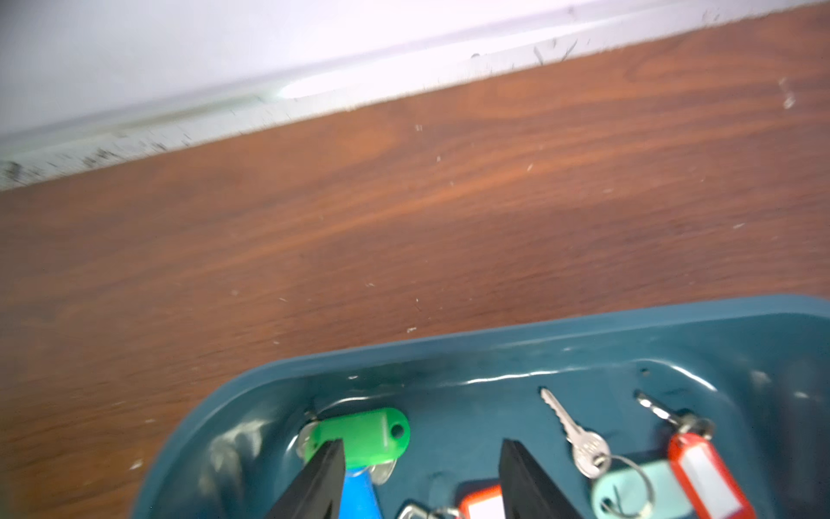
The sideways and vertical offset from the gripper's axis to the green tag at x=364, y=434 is 2.3 centimetres left and 2.9 centimetres down.
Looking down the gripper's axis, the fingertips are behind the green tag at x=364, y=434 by 2.5 centimetres.
